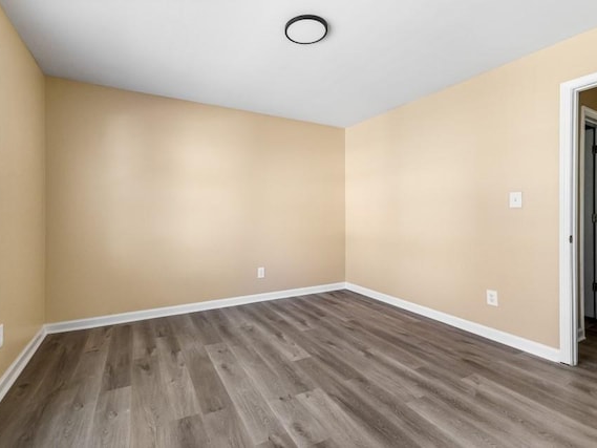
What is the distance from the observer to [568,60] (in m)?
2.19

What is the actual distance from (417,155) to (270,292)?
2409mm

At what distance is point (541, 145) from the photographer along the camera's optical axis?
231 cm

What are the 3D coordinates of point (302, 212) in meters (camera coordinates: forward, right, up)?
(4.01, 0.05, 0.16)

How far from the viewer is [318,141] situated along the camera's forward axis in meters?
4.13

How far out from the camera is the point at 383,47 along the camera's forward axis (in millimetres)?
2243

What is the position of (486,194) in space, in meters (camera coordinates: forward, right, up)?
(2.66, 1.67, 0.26)

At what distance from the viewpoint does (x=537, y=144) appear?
2330 millimetres

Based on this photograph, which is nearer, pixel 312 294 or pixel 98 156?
pixel 98 156

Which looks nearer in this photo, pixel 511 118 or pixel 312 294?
pixel 511 118

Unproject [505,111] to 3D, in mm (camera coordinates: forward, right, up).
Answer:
(2524, 1745, 952)

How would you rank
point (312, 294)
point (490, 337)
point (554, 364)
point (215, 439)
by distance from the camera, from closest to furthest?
point (215, 439) → point (554, 364) → point (490, 337) → point (312, 294)

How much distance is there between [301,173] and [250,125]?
3.06 ft

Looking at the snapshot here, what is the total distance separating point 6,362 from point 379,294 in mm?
3509

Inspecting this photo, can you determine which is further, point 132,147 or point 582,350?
point 132,147

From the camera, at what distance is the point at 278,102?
10.9 ft

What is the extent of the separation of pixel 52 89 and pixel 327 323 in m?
3.45

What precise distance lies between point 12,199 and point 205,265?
1.81 m

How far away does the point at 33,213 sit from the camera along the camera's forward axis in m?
2.26

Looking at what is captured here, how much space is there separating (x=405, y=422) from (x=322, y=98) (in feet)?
9.74

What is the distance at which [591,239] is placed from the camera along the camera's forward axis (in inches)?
122

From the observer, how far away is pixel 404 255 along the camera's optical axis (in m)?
3.43

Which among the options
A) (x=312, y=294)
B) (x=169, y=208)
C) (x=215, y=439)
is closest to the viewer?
(x=215, y=439)
